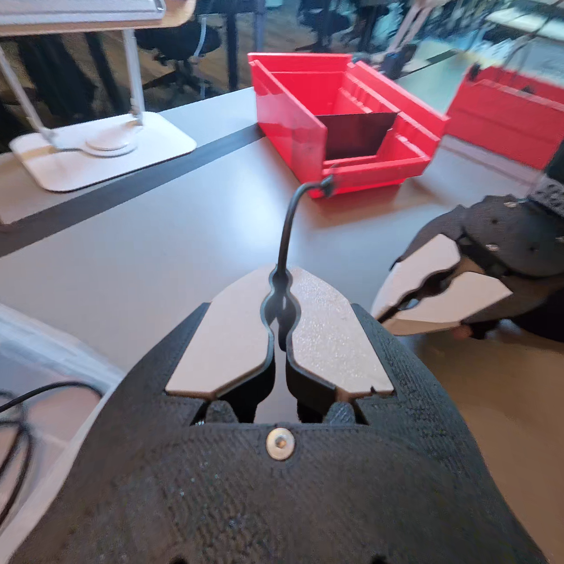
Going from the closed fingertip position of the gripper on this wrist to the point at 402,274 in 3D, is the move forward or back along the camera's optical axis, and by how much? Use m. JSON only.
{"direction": "forward", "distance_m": 0.043}

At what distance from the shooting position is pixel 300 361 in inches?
2.85

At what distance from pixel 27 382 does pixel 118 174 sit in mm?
283

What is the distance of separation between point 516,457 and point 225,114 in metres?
0.663

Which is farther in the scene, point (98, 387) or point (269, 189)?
point (269, 189)

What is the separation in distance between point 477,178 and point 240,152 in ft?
1.527

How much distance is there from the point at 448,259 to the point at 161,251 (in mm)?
289

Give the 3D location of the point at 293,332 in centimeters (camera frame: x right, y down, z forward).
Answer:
(0.4, 1.8, 8.2)

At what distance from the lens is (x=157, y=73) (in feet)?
7.517

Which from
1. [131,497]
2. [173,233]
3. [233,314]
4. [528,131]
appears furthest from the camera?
[528,131]

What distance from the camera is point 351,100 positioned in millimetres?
485

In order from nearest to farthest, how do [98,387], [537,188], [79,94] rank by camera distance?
[537,188]
[98,387]
[79,94]

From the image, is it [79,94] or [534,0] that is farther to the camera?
[534,0]

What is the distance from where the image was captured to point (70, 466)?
0.537ft

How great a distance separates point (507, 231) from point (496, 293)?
0.164 feet

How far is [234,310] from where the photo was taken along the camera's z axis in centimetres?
9.2

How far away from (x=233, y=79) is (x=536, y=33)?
2.155 meters

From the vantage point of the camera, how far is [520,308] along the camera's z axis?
158 mm

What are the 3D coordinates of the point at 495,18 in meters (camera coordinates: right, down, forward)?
(1.551, -1.911, 1.717)

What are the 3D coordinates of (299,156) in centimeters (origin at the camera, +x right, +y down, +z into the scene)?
(2.7, -19.1, 35.9)

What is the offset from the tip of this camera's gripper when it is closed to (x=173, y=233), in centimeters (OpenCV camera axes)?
(-13.7, -5.3, 15.4)

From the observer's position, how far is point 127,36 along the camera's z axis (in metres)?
0.316

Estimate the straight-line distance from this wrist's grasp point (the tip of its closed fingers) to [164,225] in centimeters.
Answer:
22.9

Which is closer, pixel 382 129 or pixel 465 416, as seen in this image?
pixel 465 416

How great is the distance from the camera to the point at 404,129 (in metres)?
0.401

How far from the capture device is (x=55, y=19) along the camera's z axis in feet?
0.784

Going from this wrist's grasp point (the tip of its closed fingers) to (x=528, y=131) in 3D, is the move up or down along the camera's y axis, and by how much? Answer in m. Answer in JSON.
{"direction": "up", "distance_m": 0.295}
